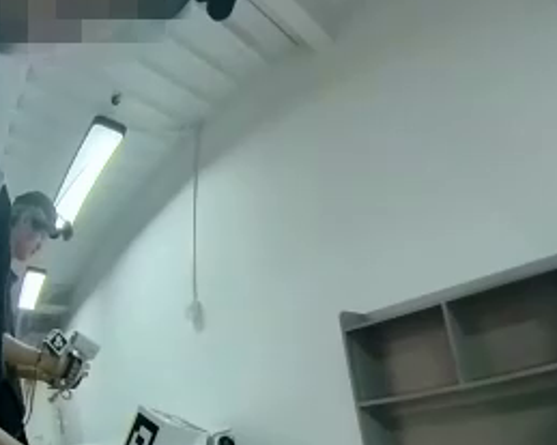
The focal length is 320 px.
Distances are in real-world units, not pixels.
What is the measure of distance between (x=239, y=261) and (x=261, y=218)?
8.50 inches

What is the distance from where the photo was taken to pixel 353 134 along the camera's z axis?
1264 mm

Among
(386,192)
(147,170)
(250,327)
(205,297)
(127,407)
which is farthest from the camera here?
(147,170)

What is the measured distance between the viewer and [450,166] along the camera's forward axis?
913mm

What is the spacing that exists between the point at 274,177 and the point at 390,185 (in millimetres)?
621

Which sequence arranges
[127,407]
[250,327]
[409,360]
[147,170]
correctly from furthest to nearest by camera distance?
1. [147,170]
2. [127,407]
3. [250,327]
4. [409,360]

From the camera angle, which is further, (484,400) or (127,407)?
(127,407)

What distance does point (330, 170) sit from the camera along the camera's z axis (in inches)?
50.77

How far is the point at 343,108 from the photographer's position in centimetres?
136.7

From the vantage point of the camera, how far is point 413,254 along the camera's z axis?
906 millimetres

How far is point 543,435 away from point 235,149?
73.46 inches

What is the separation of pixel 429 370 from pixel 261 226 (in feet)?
3.147

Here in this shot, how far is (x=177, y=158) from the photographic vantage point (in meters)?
2.475

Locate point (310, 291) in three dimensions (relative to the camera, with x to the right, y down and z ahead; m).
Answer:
(0.107, 0.243, 1.167)

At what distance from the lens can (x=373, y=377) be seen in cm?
82.1

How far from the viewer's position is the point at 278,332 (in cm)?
122.9

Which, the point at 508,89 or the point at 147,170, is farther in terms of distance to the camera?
the point at 147,170

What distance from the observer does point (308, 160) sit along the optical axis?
4.609 ft

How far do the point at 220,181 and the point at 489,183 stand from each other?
1407 millimetres

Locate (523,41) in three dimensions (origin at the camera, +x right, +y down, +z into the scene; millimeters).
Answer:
(748, -689, 874)

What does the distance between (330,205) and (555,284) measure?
82.7 cm

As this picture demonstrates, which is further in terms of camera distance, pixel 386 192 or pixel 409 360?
pixel 386 192

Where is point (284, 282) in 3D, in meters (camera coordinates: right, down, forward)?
(0.019, 0.229, 1.279)
